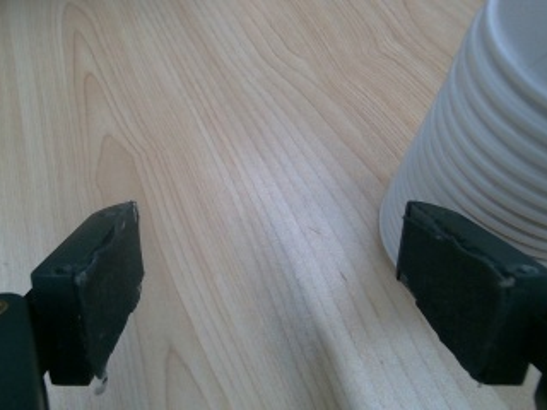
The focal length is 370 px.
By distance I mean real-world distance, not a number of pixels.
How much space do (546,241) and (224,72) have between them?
187mm

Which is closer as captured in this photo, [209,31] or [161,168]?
[161,168]

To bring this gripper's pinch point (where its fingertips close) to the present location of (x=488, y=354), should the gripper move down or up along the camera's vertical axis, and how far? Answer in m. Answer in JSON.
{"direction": "down", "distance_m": 0.021}

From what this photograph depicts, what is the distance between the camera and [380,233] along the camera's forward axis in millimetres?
177

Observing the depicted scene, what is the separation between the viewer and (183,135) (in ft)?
0.678

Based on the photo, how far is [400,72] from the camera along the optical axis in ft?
0.758

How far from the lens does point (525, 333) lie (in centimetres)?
7.0

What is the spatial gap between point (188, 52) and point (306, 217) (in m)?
0.143

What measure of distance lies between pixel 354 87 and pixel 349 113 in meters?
0.021

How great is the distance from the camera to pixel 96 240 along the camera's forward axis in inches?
2.95

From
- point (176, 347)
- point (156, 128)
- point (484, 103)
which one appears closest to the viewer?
point (484, 103)

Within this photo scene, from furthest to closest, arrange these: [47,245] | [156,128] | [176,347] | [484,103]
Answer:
[156,128] → [47,245] → [176,347] → [484,103]

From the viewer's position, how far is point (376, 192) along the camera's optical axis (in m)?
0.188

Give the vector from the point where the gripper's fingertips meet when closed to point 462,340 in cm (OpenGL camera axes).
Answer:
(3.9, -2.1, 3.4)

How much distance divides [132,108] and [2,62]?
0.368 ft

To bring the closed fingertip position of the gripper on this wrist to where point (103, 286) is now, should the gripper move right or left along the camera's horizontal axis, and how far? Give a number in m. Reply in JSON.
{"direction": "left", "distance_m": 0.033}

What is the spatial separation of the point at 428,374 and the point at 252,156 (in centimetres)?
12.7

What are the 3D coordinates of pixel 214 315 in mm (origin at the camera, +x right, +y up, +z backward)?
(-25, -47, -157)

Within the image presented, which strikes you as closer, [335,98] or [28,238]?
[28,238]

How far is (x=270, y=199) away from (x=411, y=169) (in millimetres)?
77

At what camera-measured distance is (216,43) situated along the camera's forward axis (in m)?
0.246

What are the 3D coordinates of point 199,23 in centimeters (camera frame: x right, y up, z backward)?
(-5.3, 12.9, -25.8)

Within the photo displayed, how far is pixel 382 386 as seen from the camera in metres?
0.145

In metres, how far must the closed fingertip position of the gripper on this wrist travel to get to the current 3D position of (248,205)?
0.073

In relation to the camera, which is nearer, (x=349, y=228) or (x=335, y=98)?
(x=349, y=228)

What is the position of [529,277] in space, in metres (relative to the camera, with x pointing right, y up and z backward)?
(0.043, -0.012, -0.067)

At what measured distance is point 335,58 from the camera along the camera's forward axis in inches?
9.35
